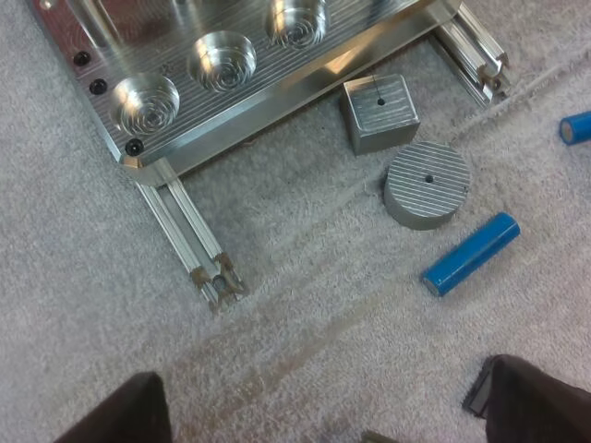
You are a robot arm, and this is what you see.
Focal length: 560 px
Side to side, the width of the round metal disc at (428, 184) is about five centimetres.
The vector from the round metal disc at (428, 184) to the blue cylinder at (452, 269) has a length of five centimetres.
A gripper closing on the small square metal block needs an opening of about four centimetres.
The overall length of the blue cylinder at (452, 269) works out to seven centimetres.
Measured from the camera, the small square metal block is thirty-five centimetres away.
